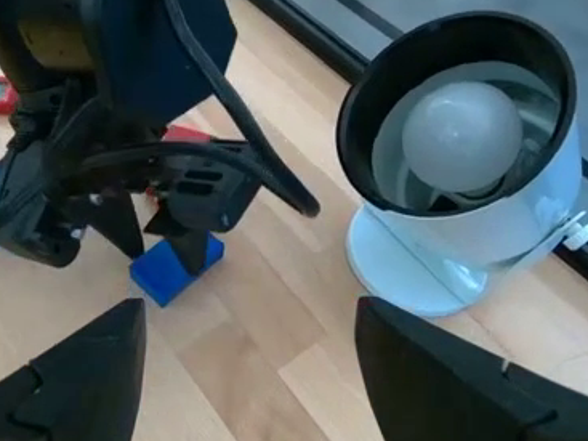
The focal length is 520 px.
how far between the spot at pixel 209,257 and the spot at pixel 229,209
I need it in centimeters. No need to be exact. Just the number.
12
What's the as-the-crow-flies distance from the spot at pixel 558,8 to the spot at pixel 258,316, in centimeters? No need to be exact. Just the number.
245
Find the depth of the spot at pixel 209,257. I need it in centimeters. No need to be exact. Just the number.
36
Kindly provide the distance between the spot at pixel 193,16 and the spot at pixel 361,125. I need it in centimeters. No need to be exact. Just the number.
14
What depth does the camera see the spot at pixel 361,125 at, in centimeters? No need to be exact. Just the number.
31
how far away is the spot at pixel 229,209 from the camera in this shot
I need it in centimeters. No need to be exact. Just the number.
25
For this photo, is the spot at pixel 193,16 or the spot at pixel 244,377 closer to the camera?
spot at pixel 193,16
